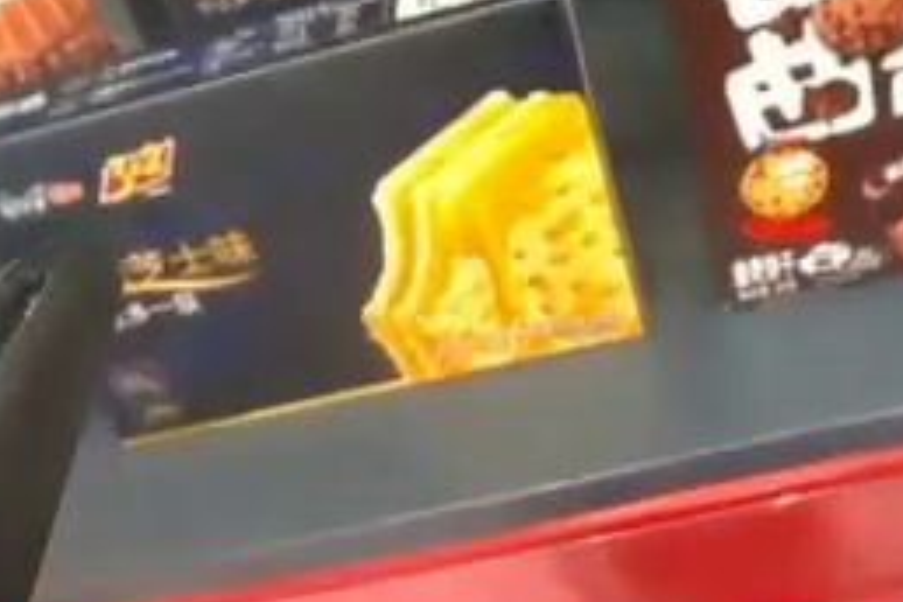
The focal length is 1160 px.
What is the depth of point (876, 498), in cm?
27.2
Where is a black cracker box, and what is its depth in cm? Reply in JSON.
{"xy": [327, 173], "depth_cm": 28.4}
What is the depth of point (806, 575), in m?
0.280
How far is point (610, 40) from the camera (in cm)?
44.6
